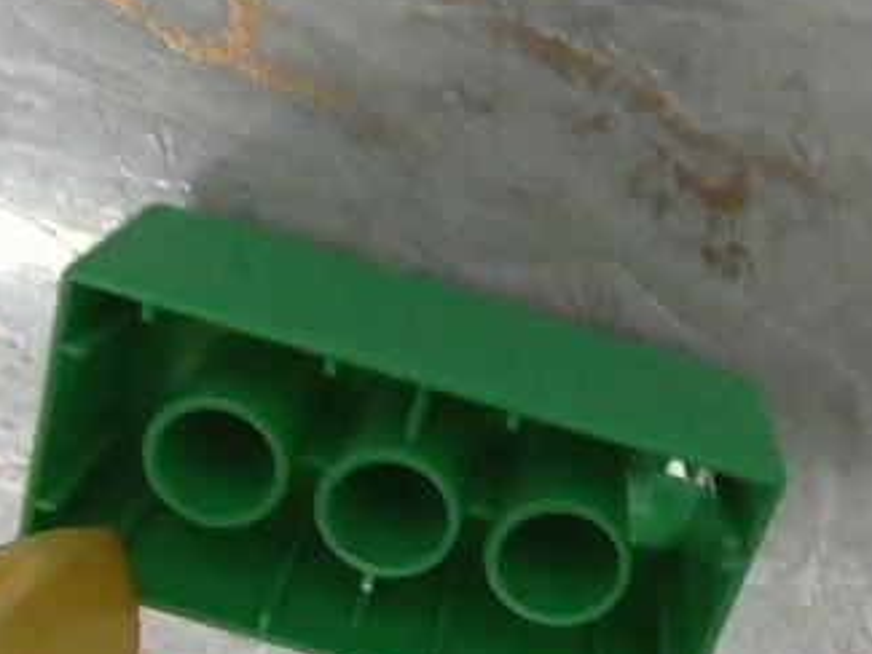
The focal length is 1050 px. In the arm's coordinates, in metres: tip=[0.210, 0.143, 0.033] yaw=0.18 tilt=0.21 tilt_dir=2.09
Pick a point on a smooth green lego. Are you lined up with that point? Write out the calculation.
Smooth green lego: at (352, 459)
Going straight down, the gripper lands at: (544, 571)
Gap right in the picture: about -0.016 m
Gap up in the picture: about 0.013 m
Picture right, in the arm's axes = (cos(yaw), sin(yaw)) = (cos(0.18), sin(0.18)) = (0.984, 0.179)
Picture up, in the arm's axes = (-sin(yaw), cos(yaw)) = (-0.179, 0.984)
Move = gap right * picture right + gap up * picture up = -0.016 * (0.984, 0.179) + 0.013 * (-0.179, 0.984) = (-0.018, 0.010) m
Goal = tip + move = (0.210, 0.143) + (-0.018, 0.010) = (0.192, 0.153) m
Distance to move = sqrt((-0.018)^2 + 0.010^2) = 0.021 m
Lined up (within 0.02 m)? 0.021 >= 0.02, so no
